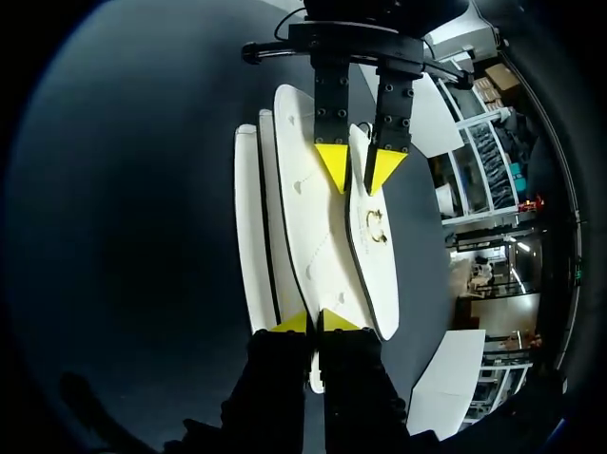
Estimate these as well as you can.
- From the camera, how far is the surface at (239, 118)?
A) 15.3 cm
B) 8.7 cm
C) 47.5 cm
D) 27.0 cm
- A
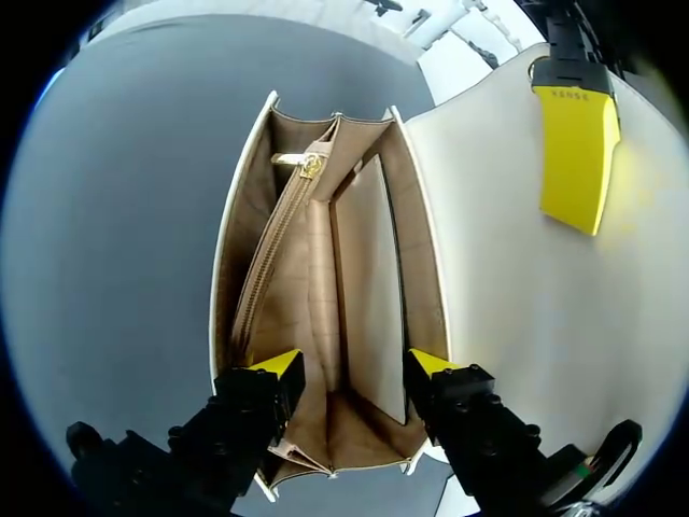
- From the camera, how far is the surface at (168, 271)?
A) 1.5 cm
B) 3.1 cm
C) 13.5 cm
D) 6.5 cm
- C
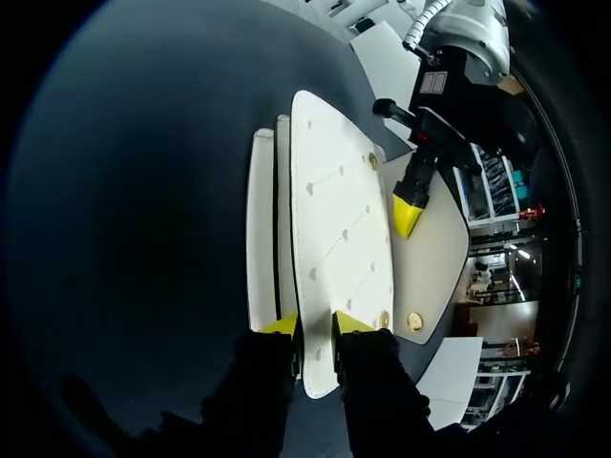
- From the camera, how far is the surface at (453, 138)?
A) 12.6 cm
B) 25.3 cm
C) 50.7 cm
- A
